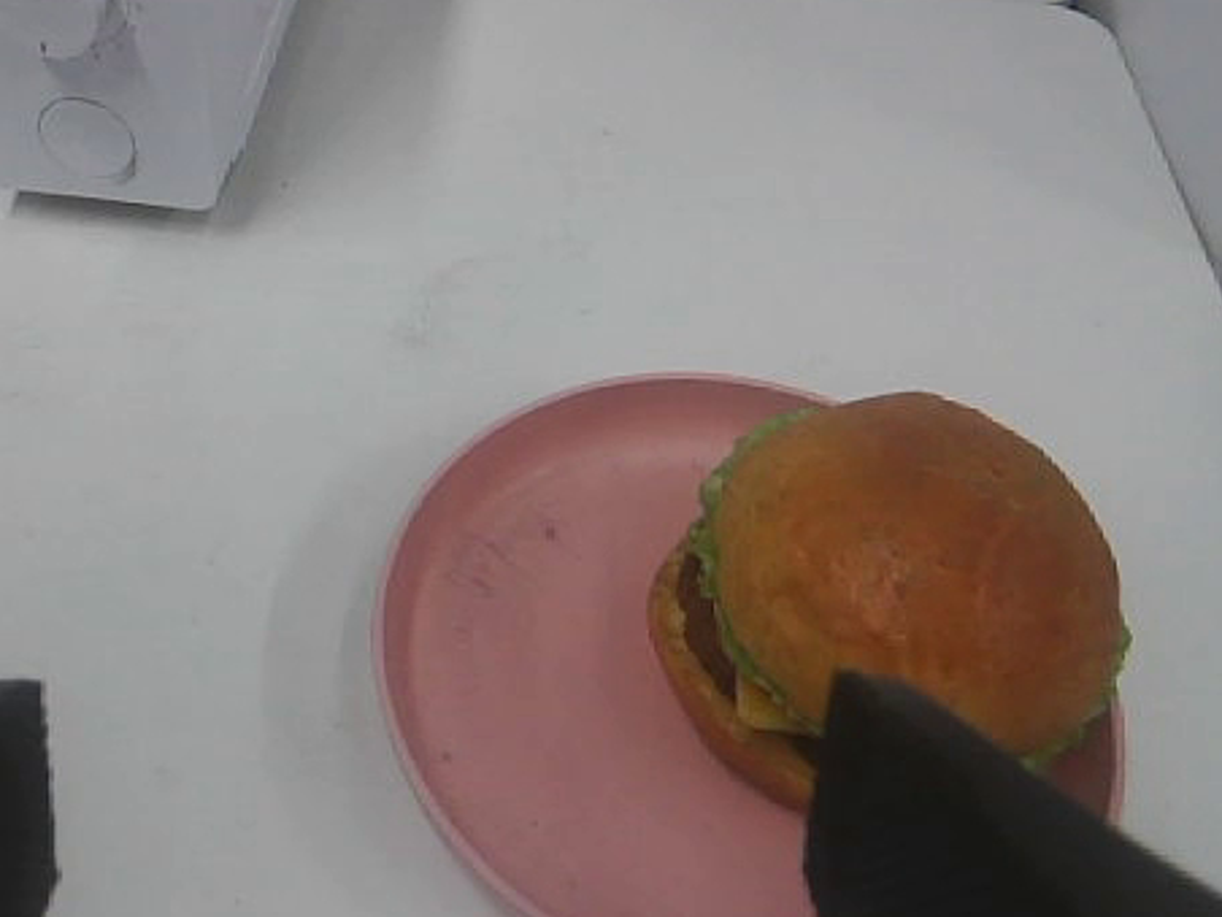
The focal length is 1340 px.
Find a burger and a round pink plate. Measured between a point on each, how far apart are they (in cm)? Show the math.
Burger: pixel (904, 574), depth ≈ 32.6 cm
Round pink plate: pixel (539, 615), depth ≈ 41.8 cm
Gap across the image ≈ 8.3 cm
Depth gap = 41.8 − 32.6 = 9.2 cm
Distance = √(gap across the image² + depth gap²) = √(8.3² + 9.2²) = 12.4 cm
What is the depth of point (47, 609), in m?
0.417
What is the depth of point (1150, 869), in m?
0.086
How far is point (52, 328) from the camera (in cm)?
50.1
